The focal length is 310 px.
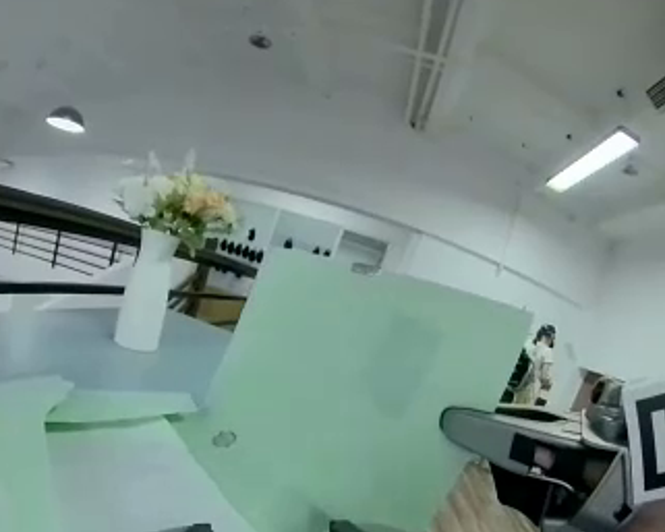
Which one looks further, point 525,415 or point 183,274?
point 183,274

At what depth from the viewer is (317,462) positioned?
0.243 meters

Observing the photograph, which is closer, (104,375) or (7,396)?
(7,396)

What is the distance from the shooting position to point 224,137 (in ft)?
13.629

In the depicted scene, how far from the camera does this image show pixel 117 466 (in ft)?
0.618

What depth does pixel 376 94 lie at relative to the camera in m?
3.890

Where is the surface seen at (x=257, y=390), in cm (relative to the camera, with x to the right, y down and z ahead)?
(-7.9, 13.2, 31.0)

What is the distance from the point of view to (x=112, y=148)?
420.0cm

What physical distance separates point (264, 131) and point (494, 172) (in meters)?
2.868

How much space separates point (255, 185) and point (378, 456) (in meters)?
4.293

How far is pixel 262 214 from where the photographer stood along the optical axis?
19.157 ft

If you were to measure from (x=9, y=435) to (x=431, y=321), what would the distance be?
372mm

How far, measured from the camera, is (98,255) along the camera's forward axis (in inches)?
171.41

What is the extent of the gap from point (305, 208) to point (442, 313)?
16.893 feet

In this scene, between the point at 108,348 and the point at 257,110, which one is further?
the point at 257,110

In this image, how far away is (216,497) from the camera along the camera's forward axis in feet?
0.684

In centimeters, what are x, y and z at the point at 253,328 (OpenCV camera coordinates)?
(-9.0, 6.9, 34.8)

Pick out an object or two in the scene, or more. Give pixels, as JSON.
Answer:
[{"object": "open green folder", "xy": [38, 468]}]
